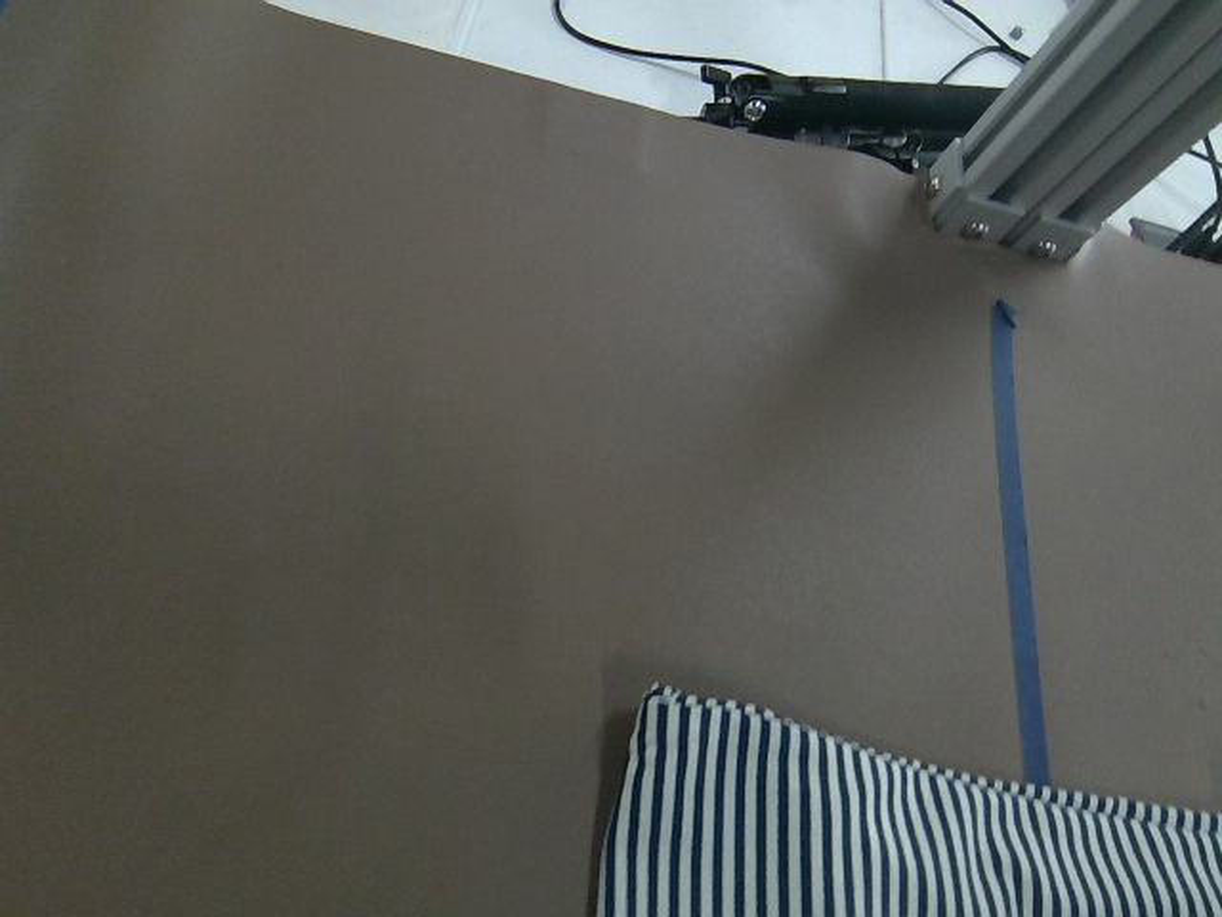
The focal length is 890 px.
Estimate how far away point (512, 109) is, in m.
0.35
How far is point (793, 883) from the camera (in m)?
0.26
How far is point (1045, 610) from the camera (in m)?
0.32
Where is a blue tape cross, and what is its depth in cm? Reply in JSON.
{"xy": [1024, 644], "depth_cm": 31.6}
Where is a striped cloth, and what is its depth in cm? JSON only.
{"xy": [749, 812], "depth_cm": 26.7}
